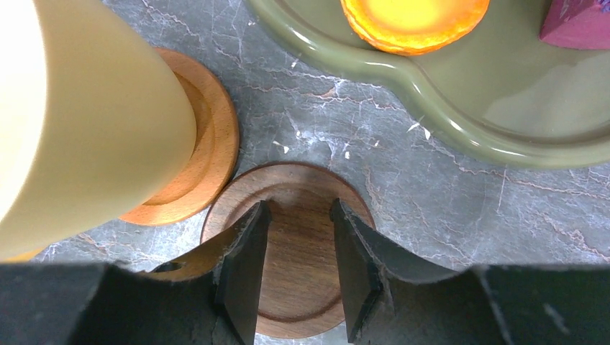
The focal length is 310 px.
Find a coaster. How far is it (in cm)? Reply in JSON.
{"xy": [299, 187], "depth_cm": 15.6}
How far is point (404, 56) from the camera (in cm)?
14.0
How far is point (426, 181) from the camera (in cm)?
15.8
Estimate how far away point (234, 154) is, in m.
0.155
